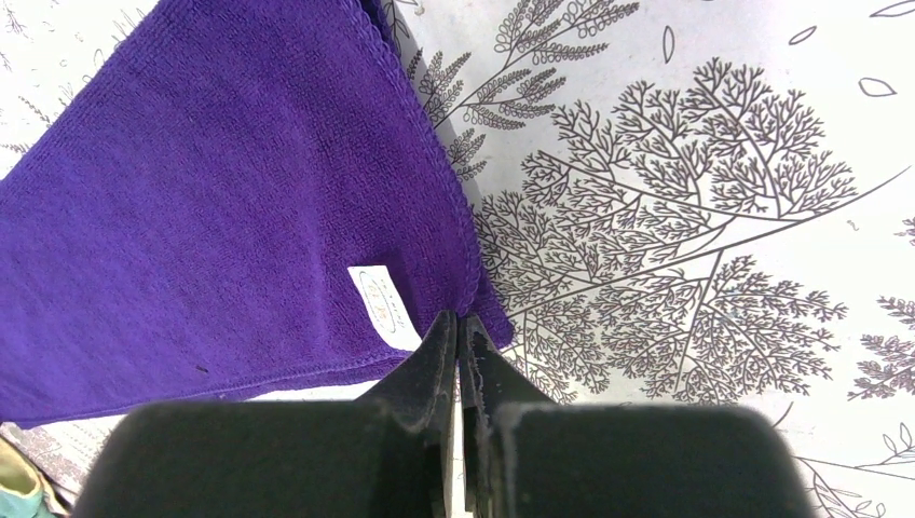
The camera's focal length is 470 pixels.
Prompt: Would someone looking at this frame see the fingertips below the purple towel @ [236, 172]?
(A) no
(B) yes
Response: B

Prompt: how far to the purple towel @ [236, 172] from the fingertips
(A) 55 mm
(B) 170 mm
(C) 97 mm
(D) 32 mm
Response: C

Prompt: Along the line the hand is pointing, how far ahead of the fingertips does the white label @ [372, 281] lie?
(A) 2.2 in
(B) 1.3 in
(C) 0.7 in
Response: C

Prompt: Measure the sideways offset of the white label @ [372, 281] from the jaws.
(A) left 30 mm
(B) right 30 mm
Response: A

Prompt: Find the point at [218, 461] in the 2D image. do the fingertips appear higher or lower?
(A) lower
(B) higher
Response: B

